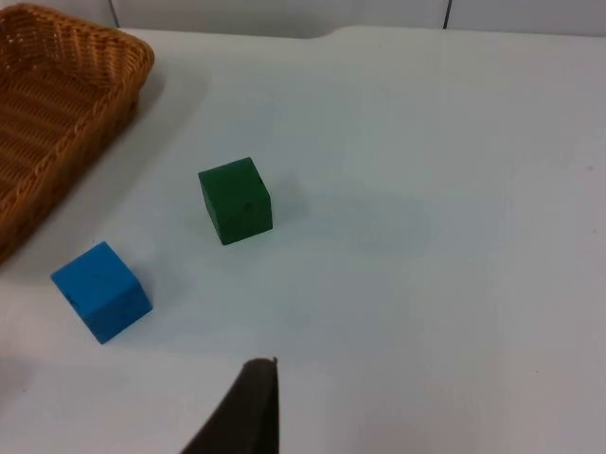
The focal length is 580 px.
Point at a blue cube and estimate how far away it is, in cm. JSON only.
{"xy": [102, 289], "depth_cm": 43.4}
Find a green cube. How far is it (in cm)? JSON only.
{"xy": [235, 200], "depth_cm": 47.8}
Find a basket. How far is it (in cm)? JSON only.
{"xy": [56, 162], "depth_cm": 48.6}
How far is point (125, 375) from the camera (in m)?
0.448
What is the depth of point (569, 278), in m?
0.488
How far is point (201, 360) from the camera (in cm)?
45.3
